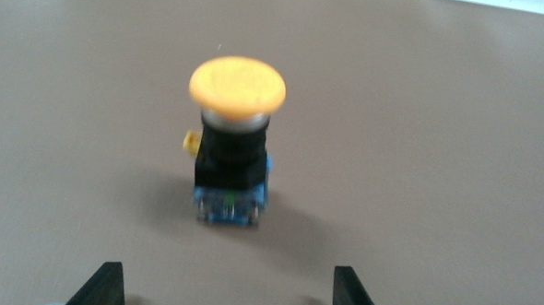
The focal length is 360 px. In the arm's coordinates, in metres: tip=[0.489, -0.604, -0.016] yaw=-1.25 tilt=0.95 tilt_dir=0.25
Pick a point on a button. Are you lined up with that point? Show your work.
Button: at (230, 149)
Spot straight below the gripper: (229, 288)
Error right in the picture ≈ -0.003 m
Error up in the picture ≈ 0.028 m
Picture right, in the arm's axes = (cos(yaw), sin(yaw)) = (cos(-1.25), sin(-1.25)) = (0.315, -0.949)
Picture up, in the arm's axes = (-sin(yaw), cos(yaw)) = (0.949, 0.315)
Move = error right × picture right + error up × picture up = -0.003 × (0.315, -0.949) + 0.028 × (0.949, 0.315) = (0.026, 0.012) m
Target = tip + move = (0.489, -0.604) + (0.026, 0.012) = (0.515, -0.592) m
Length of the move = √(0.026² + 0.012²) = 0.029 m
Lined up (within 0.02 m)? 0.029 ≥ 0.02, so no
